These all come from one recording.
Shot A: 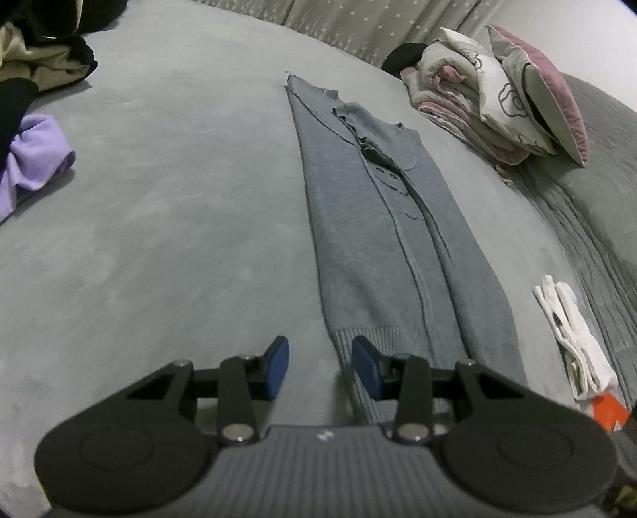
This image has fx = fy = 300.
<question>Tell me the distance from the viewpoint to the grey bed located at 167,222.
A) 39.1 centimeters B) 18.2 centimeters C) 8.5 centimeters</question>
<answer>B</answer>
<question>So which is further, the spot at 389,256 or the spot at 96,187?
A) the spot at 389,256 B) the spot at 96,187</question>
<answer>A</answer>
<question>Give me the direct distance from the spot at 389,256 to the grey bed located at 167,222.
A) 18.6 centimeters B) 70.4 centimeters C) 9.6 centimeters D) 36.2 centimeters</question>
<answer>A</answer>
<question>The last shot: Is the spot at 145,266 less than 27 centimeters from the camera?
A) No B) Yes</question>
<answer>B</answer>
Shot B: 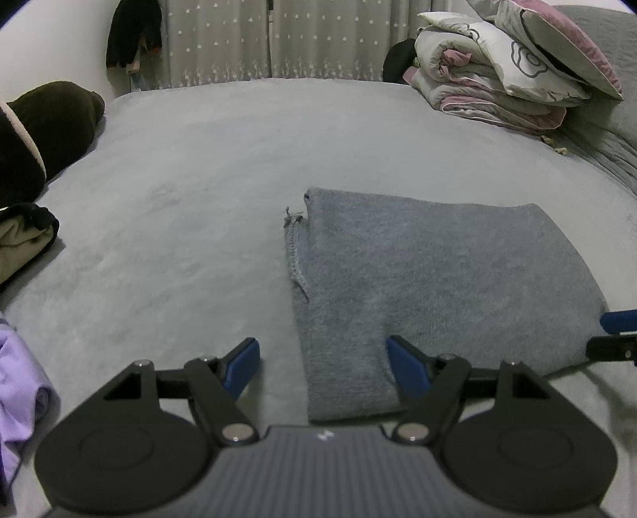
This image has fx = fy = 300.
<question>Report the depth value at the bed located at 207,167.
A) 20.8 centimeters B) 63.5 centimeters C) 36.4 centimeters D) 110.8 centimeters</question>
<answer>C</answer>
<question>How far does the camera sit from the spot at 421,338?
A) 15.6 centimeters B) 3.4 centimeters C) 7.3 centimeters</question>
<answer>A</answer>
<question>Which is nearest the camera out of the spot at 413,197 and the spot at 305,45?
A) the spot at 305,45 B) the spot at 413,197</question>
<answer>B</answer>
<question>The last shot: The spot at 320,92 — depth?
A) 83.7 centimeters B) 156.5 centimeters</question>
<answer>A</answer>
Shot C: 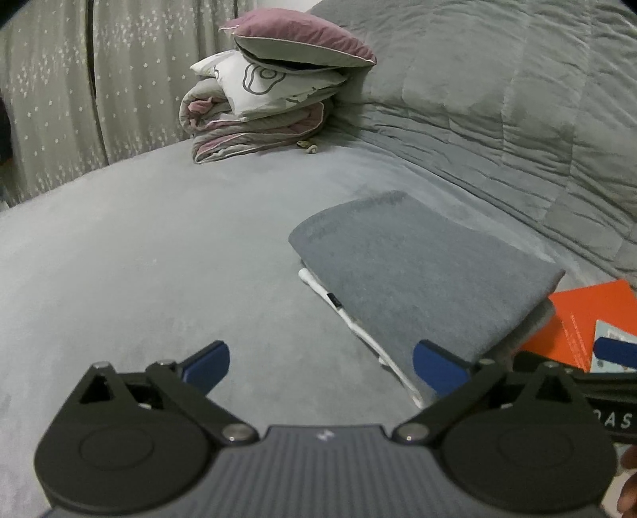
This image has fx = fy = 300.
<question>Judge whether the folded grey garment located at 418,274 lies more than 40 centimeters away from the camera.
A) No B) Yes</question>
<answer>A</answer>
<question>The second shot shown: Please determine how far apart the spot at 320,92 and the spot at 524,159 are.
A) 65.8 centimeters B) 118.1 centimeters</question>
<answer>A</answer>
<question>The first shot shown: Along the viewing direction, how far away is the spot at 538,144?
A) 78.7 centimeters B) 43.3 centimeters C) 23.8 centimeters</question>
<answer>A</answer>
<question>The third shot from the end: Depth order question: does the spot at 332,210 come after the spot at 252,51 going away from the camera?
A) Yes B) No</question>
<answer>B</answer>
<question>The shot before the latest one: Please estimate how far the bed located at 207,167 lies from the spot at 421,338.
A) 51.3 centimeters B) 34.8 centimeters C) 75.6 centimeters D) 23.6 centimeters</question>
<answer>B</answer>
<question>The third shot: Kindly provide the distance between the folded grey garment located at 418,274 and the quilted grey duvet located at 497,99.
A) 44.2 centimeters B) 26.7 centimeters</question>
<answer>A</answer>
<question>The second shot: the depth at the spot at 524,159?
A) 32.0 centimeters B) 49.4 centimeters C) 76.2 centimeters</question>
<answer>B</answer>
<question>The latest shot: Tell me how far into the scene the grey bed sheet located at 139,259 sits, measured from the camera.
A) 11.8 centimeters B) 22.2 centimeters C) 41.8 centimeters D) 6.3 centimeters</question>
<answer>C</answer>
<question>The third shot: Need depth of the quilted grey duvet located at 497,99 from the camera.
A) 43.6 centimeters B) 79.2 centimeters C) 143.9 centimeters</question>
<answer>A</answer>
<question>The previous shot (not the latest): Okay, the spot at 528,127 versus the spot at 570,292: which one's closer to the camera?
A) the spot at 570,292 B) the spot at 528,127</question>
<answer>A</answer>
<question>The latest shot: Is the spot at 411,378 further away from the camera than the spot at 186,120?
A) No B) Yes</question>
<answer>A</answer>
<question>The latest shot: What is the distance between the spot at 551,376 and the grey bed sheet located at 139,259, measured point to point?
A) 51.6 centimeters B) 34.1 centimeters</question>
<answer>A</answer>
